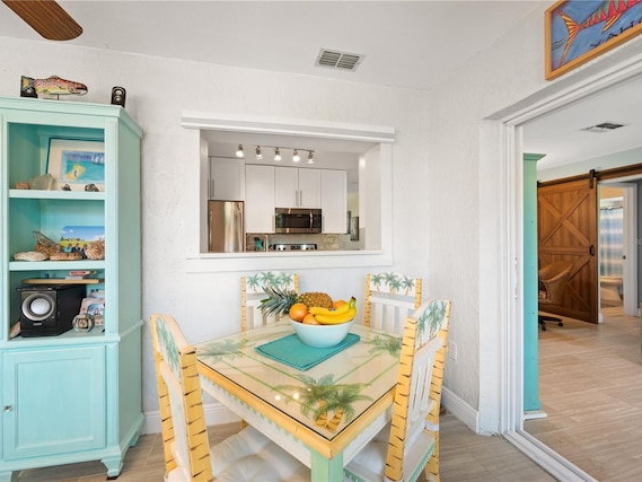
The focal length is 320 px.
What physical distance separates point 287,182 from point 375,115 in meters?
2.50

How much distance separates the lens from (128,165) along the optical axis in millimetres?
1866

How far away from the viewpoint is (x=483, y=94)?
2.09 metres

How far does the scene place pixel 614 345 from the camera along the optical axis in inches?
151

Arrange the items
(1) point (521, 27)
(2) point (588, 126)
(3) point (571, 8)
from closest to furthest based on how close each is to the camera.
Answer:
(3) point (571, 8), (1) point (521, 27), (2) point (588, 126)

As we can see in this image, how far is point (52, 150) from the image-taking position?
6.16ft

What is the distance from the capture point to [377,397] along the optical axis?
1.06 m

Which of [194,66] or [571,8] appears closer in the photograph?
[571,8]

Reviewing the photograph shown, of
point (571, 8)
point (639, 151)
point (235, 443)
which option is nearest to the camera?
point (235, 443)

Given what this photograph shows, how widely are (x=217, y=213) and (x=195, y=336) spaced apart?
2203mm

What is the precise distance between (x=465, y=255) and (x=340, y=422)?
1709 mm

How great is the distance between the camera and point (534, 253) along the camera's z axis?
236 cm

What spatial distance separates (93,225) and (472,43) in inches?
104

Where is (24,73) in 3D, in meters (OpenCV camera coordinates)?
(-1.84, -1.03, 1.91)

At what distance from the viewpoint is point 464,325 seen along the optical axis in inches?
90.3

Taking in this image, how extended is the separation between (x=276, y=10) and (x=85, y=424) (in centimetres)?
243

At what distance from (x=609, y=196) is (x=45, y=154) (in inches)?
306

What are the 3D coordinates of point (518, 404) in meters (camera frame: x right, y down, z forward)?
(1.29, 1.07, 2.13)

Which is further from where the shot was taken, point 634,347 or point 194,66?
point 634,347

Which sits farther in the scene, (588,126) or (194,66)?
(588,126)

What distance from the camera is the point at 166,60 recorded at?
2138mm

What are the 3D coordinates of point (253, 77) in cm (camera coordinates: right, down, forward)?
(-50, -119, 230)

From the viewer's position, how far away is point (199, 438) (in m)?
0.86
